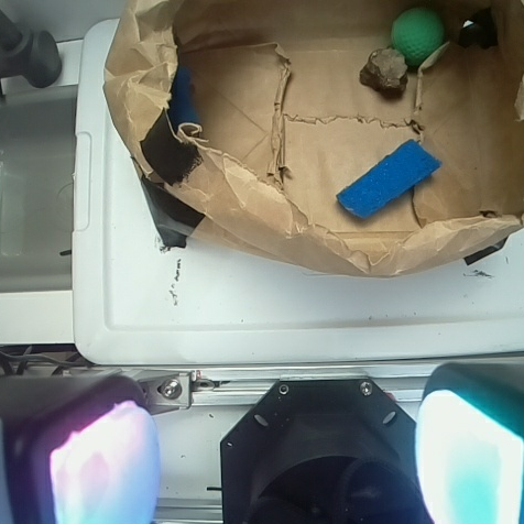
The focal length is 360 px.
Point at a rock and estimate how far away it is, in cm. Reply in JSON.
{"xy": [385, 69], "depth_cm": 26.7}
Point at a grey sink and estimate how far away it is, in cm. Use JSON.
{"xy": [6, 209], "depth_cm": 35.9}
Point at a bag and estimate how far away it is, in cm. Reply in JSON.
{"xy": [303, 237], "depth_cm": 16.4}
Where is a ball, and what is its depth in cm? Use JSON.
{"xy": [417, 34], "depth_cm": 26.3}
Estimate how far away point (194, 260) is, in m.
0.288
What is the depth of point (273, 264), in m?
0.284
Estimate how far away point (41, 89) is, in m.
0.318
